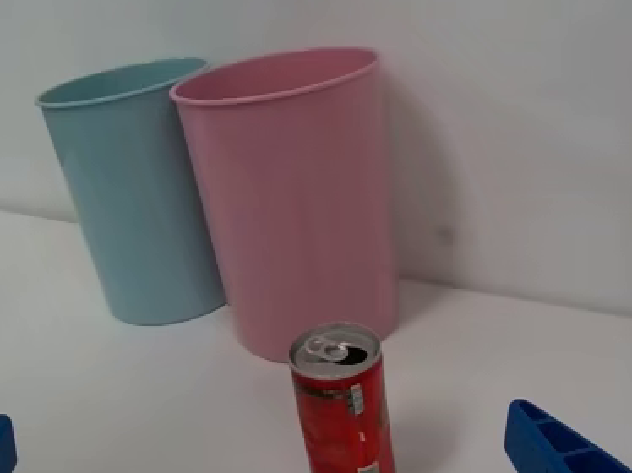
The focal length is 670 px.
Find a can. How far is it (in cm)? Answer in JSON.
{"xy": [342, 419], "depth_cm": 36.1}
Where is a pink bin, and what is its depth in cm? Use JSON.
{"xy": [293, 203], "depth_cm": 48.3}
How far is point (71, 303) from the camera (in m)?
0.712
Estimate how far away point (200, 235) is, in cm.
61.1
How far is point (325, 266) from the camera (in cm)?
50.7
